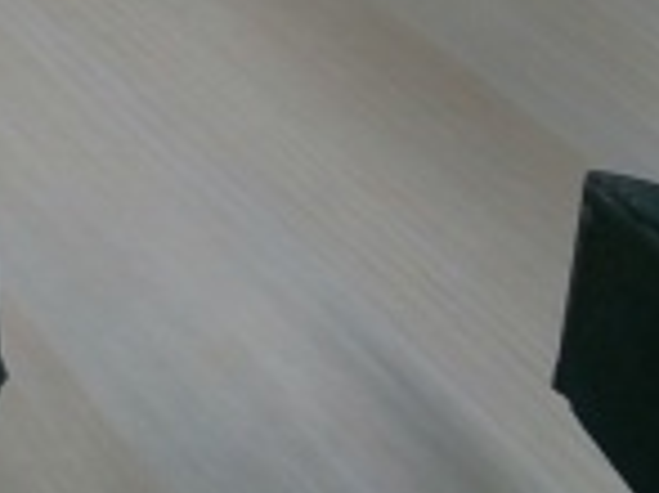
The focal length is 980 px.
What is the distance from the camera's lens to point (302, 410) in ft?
0.445

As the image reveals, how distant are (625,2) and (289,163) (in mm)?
70

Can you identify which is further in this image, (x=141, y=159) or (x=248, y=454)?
(x=141, y=159)

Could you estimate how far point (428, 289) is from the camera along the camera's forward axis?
0.147 meters

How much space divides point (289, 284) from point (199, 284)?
0.043 ft

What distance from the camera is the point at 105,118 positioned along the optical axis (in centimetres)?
15.6

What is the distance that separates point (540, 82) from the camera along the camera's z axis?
0.552 ft

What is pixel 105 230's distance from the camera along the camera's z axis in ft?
0.480

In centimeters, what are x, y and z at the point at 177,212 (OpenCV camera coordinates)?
(-2.4, -0.5, 14.9)

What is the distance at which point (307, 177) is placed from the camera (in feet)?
0.507

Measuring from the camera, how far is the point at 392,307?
14.5 cm

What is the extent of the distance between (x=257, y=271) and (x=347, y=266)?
0.013 m

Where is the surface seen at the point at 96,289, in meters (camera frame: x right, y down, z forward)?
(-0.034, 0.006, 0.141)

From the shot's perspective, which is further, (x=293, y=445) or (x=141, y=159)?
(x=141, y=159)

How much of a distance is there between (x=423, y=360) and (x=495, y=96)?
0.164 ft

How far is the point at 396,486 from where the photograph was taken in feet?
0.433

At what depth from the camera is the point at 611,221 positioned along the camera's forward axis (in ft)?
0.303

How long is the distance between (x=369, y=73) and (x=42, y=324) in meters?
0.069

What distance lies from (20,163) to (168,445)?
0.171ft

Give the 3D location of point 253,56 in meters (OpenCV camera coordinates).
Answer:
(-0.013, -0.033, 0.166)
